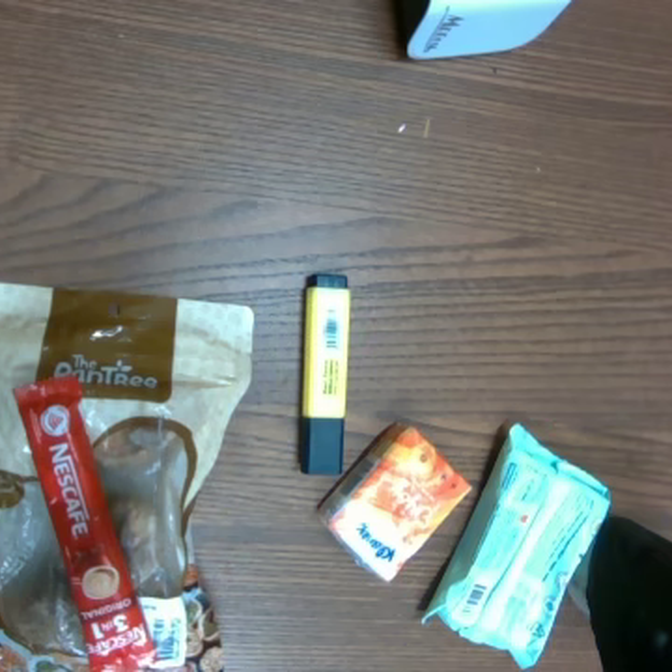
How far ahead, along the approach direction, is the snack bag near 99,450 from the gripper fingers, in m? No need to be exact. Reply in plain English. The remaining forward travel before the fingers are even with the snack bag near 99,450 is 0.19 m.
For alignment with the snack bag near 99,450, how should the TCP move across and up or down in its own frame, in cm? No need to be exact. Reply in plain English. In the end effector's frame, pointing the fingers straight at the snack bag near 99,450 calls for a shift of 8 cm left and 12 cm down.
